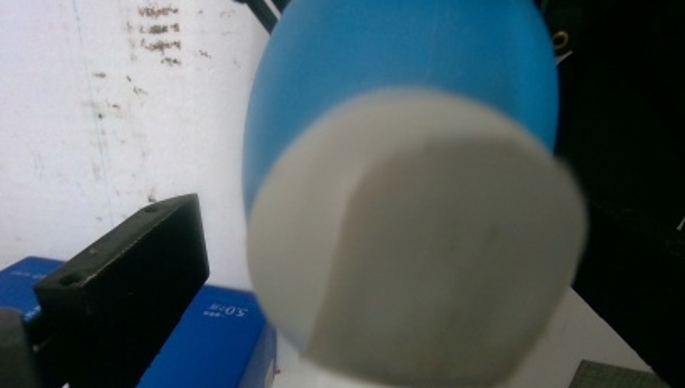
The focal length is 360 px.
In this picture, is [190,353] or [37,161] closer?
[190,353]

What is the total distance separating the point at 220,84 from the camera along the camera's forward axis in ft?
0.885

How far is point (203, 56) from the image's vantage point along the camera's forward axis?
26.3 centimetres

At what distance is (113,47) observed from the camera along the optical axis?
26.8 cm

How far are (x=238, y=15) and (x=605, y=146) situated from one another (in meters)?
0.365

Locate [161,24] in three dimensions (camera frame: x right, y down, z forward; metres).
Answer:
(-0.129, -0.121, 0.259)

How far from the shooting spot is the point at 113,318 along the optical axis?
64 mm

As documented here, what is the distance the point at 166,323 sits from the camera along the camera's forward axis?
0.081m

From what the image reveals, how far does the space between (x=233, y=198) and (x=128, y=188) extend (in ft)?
0.305

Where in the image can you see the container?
(394, 119)

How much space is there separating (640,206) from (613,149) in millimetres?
71

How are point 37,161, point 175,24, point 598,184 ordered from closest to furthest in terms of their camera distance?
point 175,24 < point 37,161 < point 598,184

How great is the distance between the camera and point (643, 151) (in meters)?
0.350

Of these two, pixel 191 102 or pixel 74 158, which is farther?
pixel 74 158

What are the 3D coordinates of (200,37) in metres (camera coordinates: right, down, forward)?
(-0.101, -0.112, 0.259)

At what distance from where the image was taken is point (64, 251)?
341 millimetres

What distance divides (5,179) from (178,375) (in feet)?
0.790

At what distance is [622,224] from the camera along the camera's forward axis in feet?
0.248
